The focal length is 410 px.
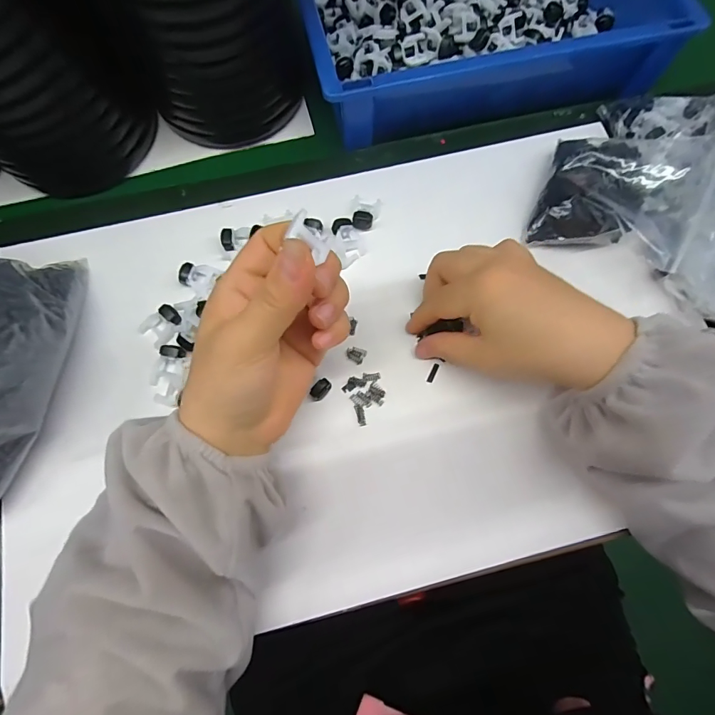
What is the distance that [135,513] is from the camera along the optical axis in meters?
0.19

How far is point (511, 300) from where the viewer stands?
0.733 ft

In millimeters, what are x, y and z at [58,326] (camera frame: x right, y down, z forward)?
(-193, -20, 265)

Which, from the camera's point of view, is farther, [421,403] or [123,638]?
[421,403]

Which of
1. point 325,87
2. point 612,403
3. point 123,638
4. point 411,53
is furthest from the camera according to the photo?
point 411,53

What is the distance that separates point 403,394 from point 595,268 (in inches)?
7.03

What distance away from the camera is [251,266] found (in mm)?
208

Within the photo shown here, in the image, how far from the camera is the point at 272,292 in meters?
0.17

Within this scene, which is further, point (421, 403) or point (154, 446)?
point (421, 403)

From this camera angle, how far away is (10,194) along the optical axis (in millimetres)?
360

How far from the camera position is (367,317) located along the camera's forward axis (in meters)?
0.30

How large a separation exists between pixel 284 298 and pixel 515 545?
0.23m

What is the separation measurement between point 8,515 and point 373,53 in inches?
17.25

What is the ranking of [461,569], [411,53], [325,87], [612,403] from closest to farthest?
[612,403], [461,569], [325,87], [411,53]

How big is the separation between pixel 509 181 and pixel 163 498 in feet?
1.16

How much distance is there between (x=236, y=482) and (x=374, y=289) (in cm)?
17.4

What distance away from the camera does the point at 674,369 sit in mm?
198

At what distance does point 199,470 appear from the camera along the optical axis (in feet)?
0.64

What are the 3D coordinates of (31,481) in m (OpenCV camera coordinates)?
(-0.215, 0.081, 0.270)

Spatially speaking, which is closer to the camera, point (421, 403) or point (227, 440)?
point (227, 440)

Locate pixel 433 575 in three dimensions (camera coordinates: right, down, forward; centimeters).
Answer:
(5.0, 14.5, 27.2)

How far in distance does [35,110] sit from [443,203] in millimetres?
309

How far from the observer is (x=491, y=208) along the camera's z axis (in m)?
0.35
